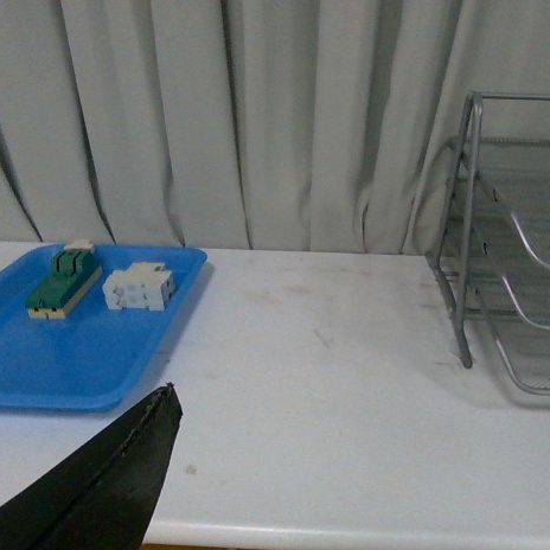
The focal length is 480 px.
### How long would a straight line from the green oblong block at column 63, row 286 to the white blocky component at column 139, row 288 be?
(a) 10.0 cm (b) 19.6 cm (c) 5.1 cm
(a)

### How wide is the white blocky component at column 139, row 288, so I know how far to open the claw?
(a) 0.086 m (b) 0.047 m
(a)

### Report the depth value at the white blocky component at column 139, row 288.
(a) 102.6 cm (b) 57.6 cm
(b)

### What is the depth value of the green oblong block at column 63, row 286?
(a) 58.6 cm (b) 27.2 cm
(a)

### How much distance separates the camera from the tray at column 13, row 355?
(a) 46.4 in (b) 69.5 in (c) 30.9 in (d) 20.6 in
(d)

